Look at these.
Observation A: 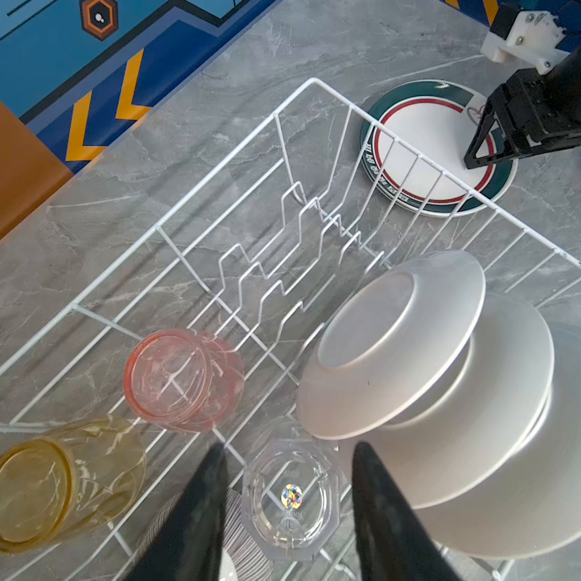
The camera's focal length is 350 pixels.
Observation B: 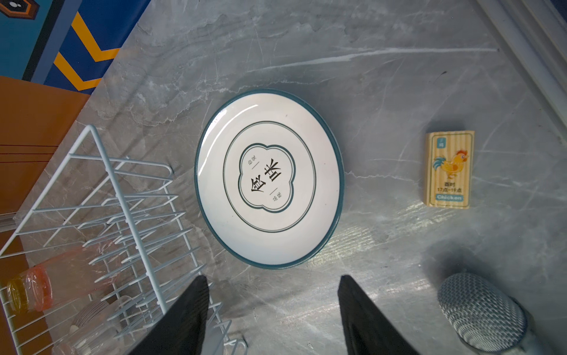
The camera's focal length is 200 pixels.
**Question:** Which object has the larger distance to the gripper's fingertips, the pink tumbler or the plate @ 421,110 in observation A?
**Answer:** plate

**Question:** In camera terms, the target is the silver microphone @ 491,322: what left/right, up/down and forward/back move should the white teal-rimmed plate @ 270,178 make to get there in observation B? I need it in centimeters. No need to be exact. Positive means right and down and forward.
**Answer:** (16, 9, -8)

